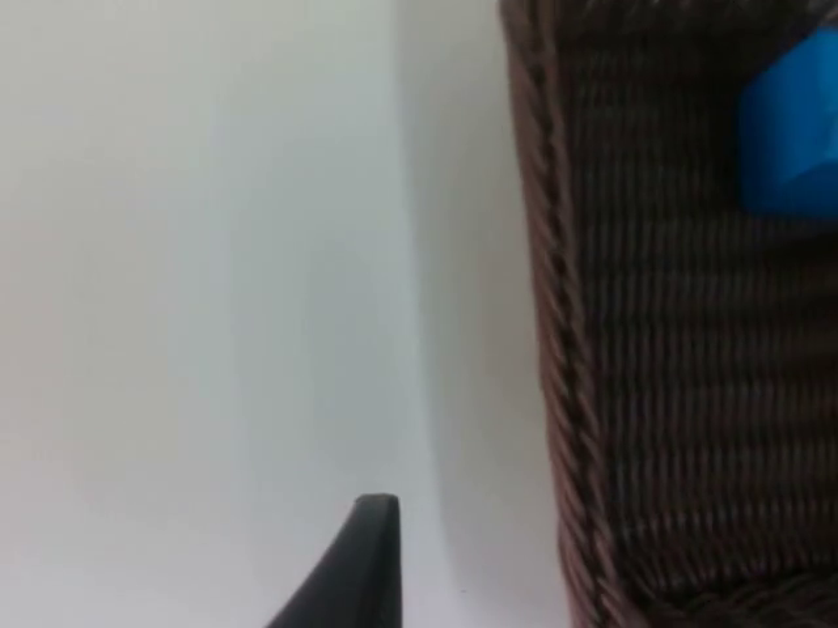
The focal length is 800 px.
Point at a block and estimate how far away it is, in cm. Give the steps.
Pixel: (792, 131)
Edges: (786, 52), (786, 215)
Span in pixels = 215 − 52 = 163 px
Real span ≈ 6.3 cm
Depth = focal length × real span ÷ span in pixels = 800 × 6.3 ÷ 163 = 30.9 cm
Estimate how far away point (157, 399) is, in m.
0.305
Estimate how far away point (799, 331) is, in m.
0.340
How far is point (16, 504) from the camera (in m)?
0.289
